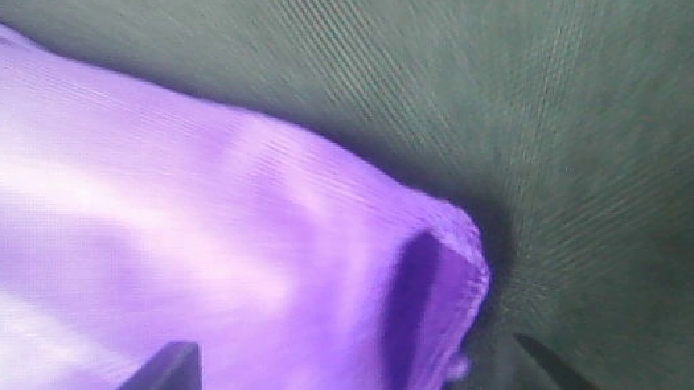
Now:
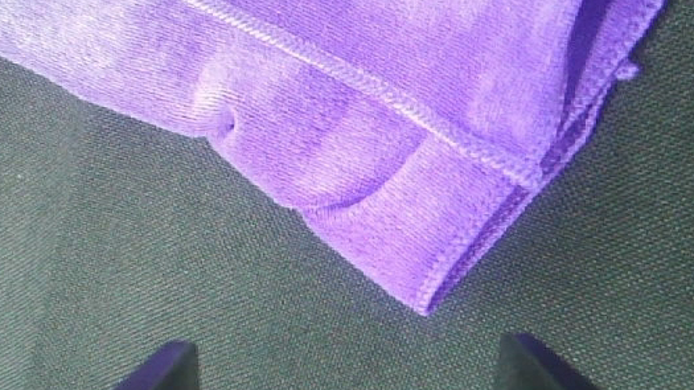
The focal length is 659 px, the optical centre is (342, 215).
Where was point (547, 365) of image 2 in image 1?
on the gripper
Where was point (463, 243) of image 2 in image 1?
out of view
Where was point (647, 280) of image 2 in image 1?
out of view
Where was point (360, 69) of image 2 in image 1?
hidden
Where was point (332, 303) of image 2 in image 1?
out of view
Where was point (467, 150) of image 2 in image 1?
out of view
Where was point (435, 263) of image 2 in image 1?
out of view
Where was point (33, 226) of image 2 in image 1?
out of view
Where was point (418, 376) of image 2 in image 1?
out of view
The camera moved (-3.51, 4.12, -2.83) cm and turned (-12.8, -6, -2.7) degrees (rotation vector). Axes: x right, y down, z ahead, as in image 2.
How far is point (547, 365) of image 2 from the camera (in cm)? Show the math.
In image 1: it moves with the camera, so can't triangulate
Depth ≈ 10.3 cm
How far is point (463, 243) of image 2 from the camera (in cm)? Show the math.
In image 1: out of view, so can't triangulate
Depth ≈ 18.6 cm
